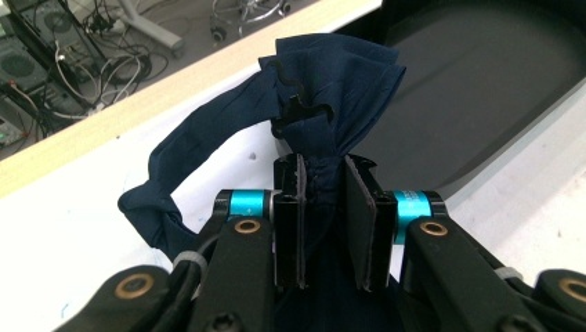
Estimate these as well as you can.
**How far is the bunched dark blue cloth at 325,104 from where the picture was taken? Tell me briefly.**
Around 8.7 centimetres.

